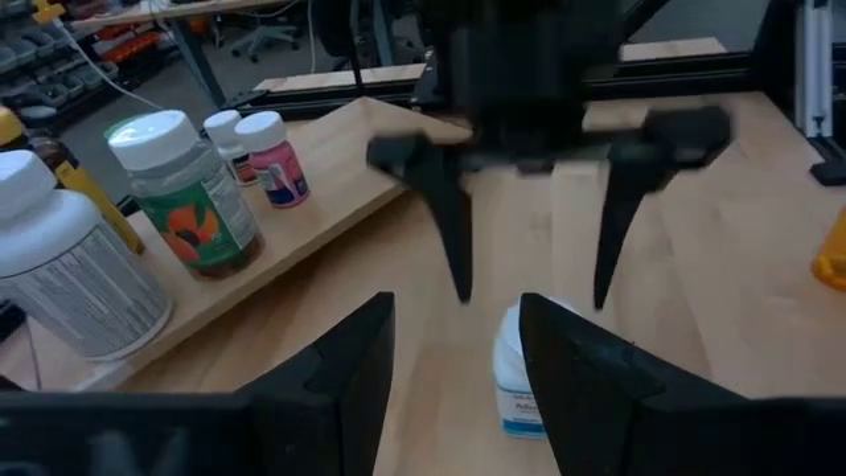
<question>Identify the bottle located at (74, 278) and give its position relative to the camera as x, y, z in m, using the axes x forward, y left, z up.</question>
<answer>(0.242, 0.201, -0.021)</answer>
